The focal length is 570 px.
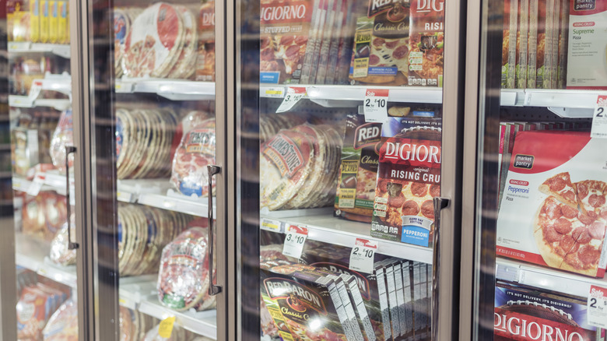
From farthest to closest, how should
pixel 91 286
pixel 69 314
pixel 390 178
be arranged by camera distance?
pixel 69 314 > pixel 91 286 > pixel 390 178

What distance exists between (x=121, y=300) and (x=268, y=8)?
4.53 feet

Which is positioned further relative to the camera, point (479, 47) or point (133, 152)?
point (133, 152)

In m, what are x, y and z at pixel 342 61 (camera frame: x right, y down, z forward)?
(0.13, -0.37, 1.95)

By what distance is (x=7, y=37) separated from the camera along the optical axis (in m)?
3.00

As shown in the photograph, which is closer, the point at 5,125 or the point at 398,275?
the point at 398,275

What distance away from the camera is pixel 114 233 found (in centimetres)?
244

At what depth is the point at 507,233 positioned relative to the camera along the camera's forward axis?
1446 mm

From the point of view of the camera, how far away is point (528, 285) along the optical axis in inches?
57.1

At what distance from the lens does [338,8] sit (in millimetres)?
1918

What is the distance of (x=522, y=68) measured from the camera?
1440 mm

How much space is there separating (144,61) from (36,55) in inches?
36.1

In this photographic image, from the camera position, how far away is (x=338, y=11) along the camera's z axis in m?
1.92

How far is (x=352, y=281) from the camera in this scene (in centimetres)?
181

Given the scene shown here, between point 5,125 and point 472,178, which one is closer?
point 472,178

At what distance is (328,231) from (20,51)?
2.20 m

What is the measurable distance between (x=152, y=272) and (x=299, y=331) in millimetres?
1007

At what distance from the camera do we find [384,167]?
1694 mm

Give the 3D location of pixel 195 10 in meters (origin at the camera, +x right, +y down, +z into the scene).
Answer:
(-0.45, -0.67, 2.38)

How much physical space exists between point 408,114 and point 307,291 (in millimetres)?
656

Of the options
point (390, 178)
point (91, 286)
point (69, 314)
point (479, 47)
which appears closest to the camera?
point (479, 47)

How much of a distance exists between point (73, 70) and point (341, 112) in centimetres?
115

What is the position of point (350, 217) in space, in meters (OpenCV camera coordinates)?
(0.16, 0.16, 1.90)
